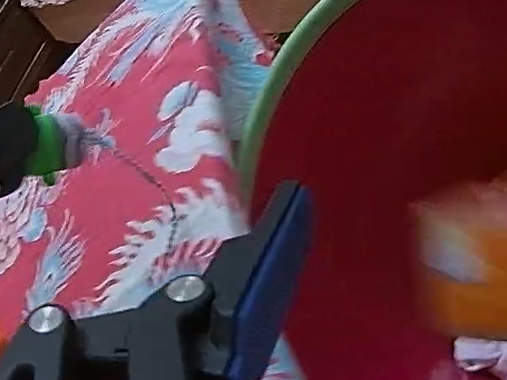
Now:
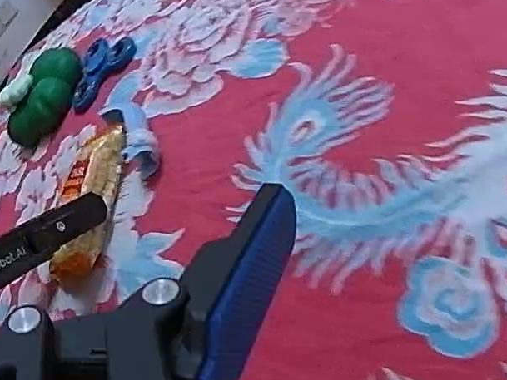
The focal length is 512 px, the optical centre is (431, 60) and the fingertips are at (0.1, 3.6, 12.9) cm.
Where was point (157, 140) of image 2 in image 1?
out of view
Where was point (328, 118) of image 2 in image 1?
[58, 270]
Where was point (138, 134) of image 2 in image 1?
out of view
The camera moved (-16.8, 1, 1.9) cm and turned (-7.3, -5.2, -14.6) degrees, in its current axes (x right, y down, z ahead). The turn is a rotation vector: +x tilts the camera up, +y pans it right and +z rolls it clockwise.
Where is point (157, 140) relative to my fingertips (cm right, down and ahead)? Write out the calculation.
In image 1: out of view, so can't triangulate
Depth by eye ≈ 26.5 cm
Right of the camera ≈ -15.9 cm
Down from the camera ≈ 4.6 cm
Offset = (right, down, depth) - fingertips = (-15.9, 4.6, 26.5) - (0.1, 3.6, 12.9) = (-16.0, 1.0, 13.6) cm
Would the fingertips close on that exact spot? no
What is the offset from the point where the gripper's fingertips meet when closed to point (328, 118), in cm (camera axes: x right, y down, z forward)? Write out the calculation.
In image 1: (58, 270)
Lens distortion: too large to triangulate
Depth by eye ≈ 22.9 cm
Right of the camera = (x - centre x) × depth / focal length = (328 - 431) × 22.9 / 512 = -4.6 cm
Down from the camera = (y - centre y) × depth / focal length = (118 - 60) × 22.9 / 512 = 2.6 cm
Offset = (right, down, depth) - fingertips = (-4.6, 2.6, 22.9) - (0.1, 3.6, 12.9) = (-4.7, -1.0, 10.0) cm
Would the fingertips close on that exact spot? no
